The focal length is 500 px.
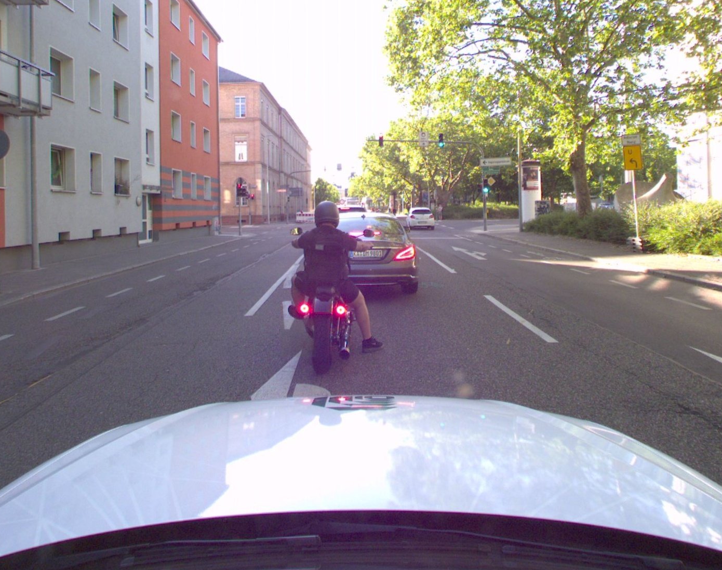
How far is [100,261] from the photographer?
15.0 m

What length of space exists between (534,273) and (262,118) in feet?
135

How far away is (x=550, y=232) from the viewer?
75.4 feet

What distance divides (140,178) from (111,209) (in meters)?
2.70

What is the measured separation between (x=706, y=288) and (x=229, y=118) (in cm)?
4443

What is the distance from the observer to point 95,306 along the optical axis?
8547 millimetres

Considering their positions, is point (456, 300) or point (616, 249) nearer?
point (456, 300)

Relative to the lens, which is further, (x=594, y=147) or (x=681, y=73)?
(x=594, y=147)

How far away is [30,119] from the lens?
491 inches

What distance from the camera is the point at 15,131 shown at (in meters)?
12.0

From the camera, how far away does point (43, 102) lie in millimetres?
11415

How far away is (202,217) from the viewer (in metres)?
27.5

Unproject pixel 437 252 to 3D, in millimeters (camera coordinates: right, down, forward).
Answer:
(2501, -1121, 16737)

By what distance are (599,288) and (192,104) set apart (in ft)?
74.9

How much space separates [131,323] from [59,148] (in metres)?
10.4

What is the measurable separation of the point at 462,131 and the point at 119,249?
1488 inches

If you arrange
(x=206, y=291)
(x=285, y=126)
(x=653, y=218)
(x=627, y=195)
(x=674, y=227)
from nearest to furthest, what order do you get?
(x=206, y=291) < (x=674, y=227) < (x=653, y=218) < (x=627, y=195) < (x=285, y=126)

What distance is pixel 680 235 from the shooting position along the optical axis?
13.7 m

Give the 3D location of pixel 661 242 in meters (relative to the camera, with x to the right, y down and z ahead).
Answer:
(8.29, -1.22, 14.16)

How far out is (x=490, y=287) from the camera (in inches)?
374

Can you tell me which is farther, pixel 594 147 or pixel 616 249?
pixel 594 147

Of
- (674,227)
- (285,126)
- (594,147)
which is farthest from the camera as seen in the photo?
(285,126)

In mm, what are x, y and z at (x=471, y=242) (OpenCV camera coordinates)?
(4605, -1825, 21295)
